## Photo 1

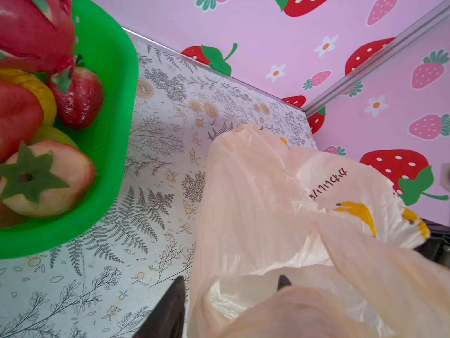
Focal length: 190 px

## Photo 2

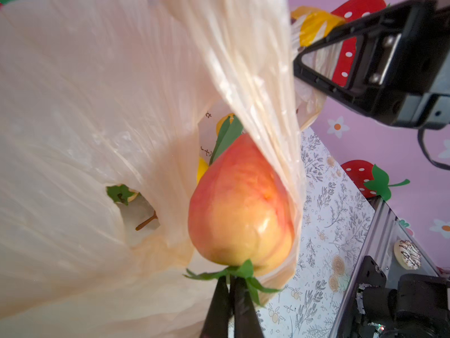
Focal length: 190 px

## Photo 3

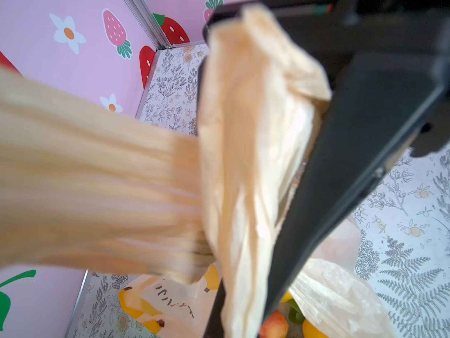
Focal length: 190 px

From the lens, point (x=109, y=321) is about three hundred seventy-eight millimetres away.
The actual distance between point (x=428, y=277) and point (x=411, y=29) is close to three hundred sixty-one millimetres.
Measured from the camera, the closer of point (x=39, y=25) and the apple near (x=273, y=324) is the apple near (x=273, y=324).
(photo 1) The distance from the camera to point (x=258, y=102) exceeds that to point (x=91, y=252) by three hundred forty-five millimetres.
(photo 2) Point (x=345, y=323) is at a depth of three hundred fifty-three millimetres.
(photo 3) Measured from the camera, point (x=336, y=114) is fifty millimetres away.
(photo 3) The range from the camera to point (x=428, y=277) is two hundred fifty millimetres.
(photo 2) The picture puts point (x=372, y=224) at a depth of five hundred millimetres.
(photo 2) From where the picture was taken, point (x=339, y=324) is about three hundred fifty millimetres away.
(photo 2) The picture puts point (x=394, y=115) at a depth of one hundred twenty-two millimetres.
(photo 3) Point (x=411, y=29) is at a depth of forty-nine millimetres.
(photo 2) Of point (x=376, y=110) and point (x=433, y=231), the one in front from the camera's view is point (x=376, y=110).
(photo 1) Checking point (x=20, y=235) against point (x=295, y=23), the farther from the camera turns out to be point (x=295, y=23).
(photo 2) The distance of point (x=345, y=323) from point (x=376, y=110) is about four hundred twelve millimetres.
